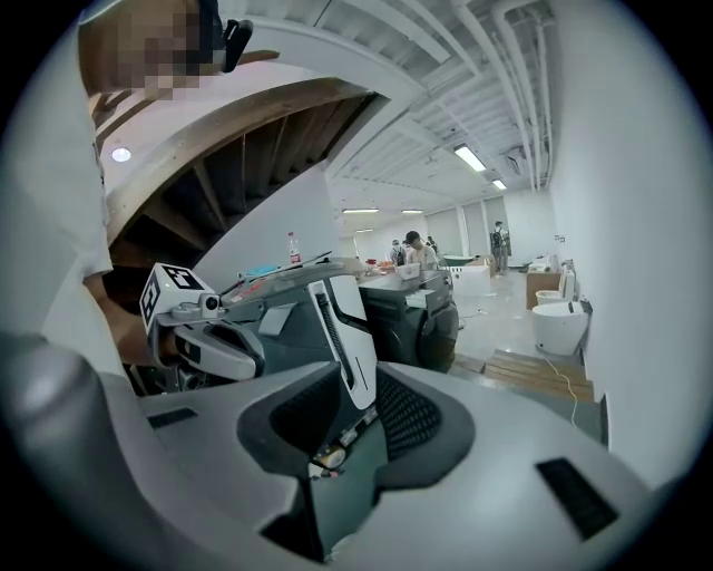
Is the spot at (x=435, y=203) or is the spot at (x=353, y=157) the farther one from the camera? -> the spot at (x=435, y=203)
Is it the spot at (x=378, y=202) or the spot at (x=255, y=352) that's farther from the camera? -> the spot at (x=378, y=202)
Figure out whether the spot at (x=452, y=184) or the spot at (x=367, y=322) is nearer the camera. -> the spot at (x=367, y=322)
